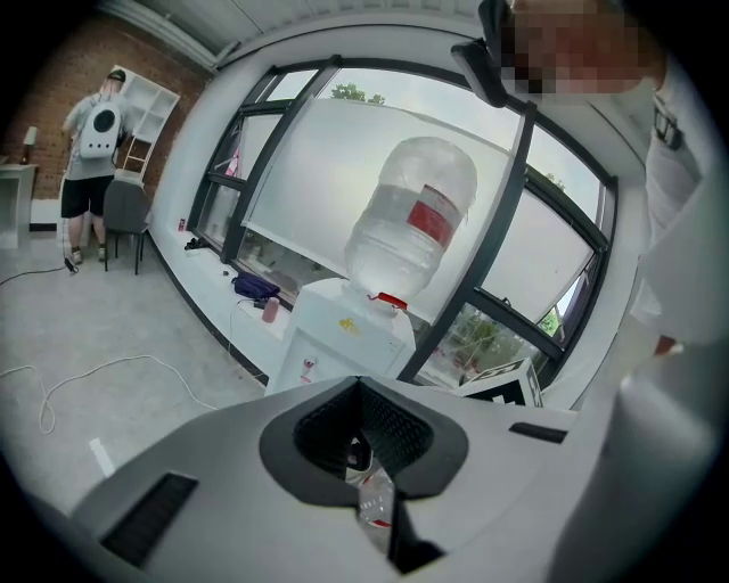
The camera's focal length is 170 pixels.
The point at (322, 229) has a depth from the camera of 1086 millimeters.
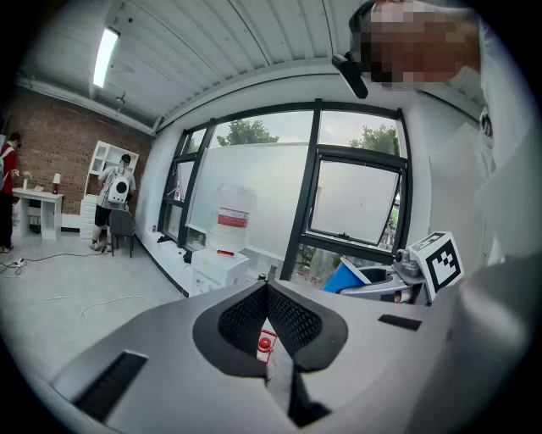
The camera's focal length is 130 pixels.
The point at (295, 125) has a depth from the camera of 1292 millimeters.
